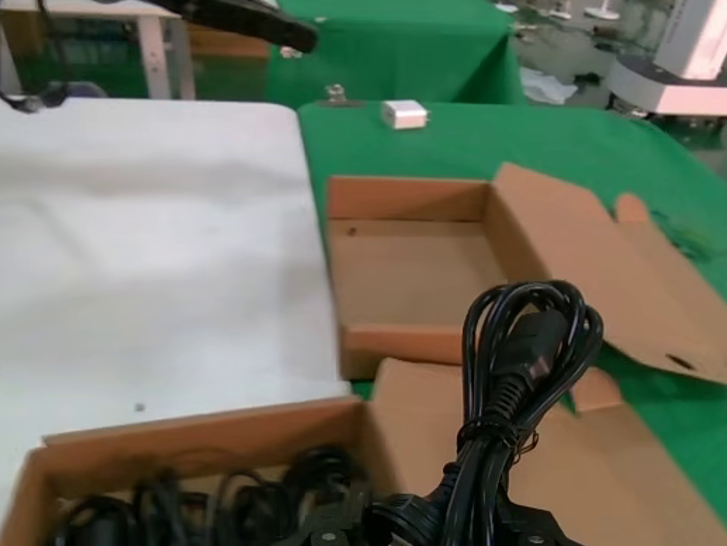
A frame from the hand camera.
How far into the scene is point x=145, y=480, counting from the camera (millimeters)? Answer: approx. 314mm
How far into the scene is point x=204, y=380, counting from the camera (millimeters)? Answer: approx. 414mm
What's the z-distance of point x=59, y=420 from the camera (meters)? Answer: approx. 0.377m
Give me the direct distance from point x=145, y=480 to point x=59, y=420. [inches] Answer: approx. 4.1in
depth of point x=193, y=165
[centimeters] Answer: approx. 69.0cm
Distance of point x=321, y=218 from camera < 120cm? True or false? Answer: true
